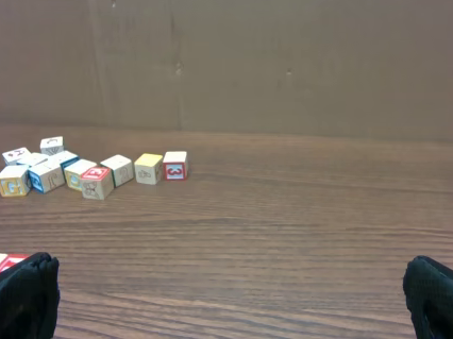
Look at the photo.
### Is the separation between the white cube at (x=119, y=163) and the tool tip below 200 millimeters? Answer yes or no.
No

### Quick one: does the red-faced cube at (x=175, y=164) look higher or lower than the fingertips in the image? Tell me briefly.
In the image, the red-faced cube at (x=175, y=164) appears higher than the fingertips.

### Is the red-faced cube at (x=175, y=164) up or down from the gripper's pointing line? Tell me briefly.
You'd move down.

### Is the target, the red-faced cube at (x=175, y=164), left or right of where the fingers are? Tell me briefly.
Should be left.

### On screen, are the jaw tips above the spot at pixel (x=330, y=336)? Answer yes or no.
Yes.

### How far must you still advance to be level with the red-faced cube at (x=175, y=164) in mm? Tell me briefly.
About 348 millimeters, forward only.

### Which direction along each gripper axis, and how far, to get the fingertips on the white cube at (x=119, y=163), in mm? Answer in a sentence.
Move the gripper 167 millimeters to the left, 144 millimeters down and 344 millimeters forward.

